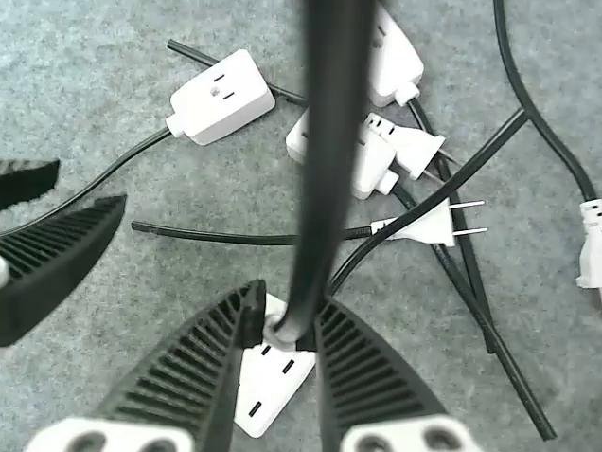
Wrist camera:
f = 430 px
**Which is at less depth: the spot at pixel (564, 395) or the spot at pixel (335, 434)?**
spot at pixel (335, 434)

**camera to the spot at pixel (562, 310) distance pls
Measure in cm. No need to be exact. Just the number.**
20

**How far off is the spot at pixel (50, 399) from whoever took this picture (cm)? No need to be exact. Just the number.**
21

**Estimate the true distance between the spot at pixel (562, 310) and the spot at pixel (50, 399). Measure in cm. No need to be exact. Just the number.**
25

